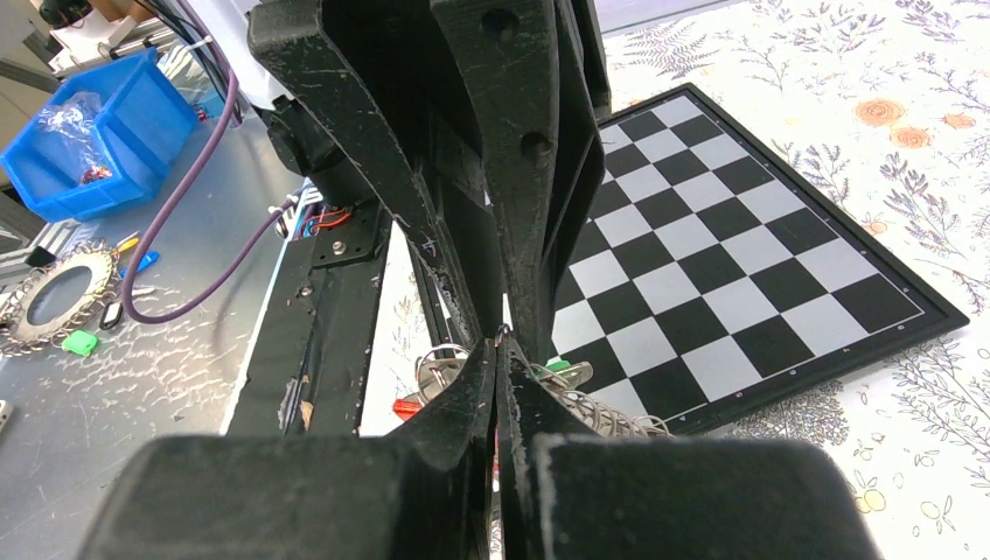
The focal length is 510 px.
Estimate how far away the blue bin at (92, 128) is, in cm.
68.1
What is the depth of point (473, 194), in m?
0.16
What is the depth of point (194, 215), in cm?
64.2
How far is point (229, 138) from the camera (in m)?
0.75
